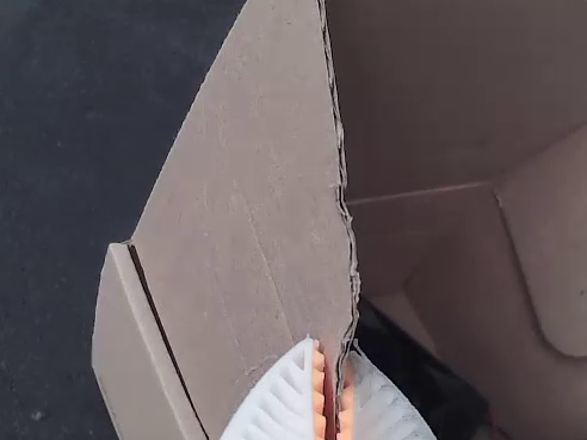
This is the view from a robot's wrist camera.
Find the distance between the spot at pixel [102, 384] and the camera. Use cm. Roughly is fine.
25cm
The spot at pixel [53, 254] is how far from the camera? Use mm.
293mm
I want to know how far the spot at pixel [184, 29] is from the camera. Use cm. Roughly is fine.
44cm
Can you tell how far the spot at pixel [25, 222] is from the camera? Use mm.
298mm
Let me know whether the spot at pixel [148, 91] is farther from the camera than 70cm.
no
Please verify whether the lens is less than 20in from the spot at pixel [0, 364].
yes
